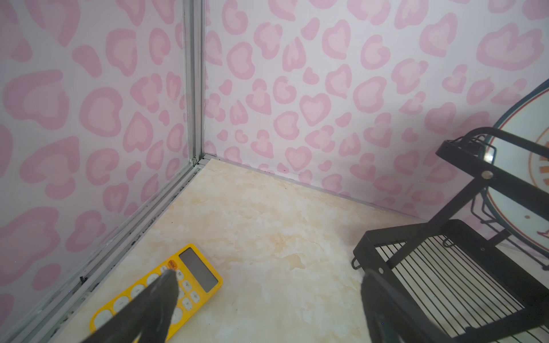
Which is the more distant of the spot at pixel <311, 189> and the spot at pixel <347, 304>? Answer: the spot at pixel <311, 189>
Q: distance between the spot at pixel <376, 137> and the spot at pixel <416, 157>? Answer: 11.1 centimetres
What's the depth of the spot at pixel <242, 310> in this frame? Answer: 27.3 centimetres
Need depth of the spot at pixel <140, 327> from the camera. Answer: 6.9 centimetres
